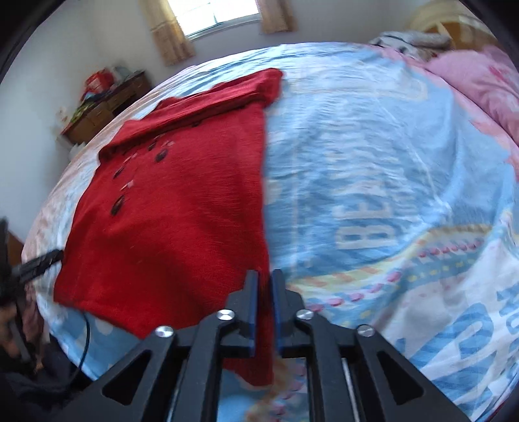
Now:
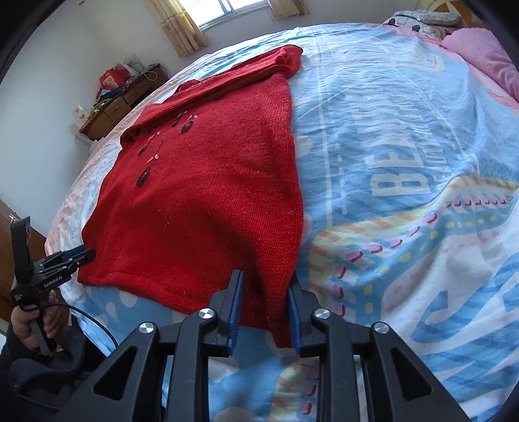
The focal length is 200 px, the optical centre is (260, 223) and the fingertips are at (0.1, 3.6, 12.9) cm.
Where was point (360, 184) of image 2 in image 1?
[325, 238]
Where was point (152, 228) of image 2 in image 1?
[125, 263]
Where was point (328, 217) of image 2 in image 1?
[292, 270]
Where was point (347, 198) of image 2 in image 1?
[312, 252]
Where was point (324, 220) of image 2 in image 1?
[288, 273]
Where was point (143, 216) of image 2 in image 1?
[116, 249]
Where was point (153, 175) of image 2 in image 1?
[127, 205]
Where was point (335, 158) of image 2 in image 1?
[304, 207]
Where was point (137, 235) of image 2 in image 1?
[111, 267]
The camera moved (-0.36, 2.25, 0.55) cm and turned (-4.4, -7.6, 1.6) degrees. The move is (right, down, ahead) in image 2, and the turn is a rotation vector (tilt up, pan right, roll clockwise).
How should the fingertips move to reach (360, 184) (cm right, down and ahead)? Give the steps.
Match in image 1: (325, 238)
Lens distortion: too large to triangulate
Depth by eye ~ 11.1 cm
Right of the camera ~ 6.1 cm
Down from the camera ~ -2.4 cm
From the fingertips = (right, down, depth) - fingertips = (6.1, -2.4, 11.1) - (0.1, 3.6, 12.9) = (6.0, -6.0, -1.8) cm
Between the fingers? no
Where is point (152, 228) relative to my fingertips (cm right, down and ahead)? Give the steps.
Match in image 1: (125, 263)
Lens distortion: too large to triangulate
Depth by eye ~ 16.8 cm
Right of the camera ~ -10.2 cm
Down from the camera ~ 0.5 cm
From the fingertips = (right, down, depth) - fingertips = (-10.2, 0.5, 16.8) - (0.1, 3.6, 12.9) = (-10.3, -3.1, 3.9) cm
Between the fingers? no
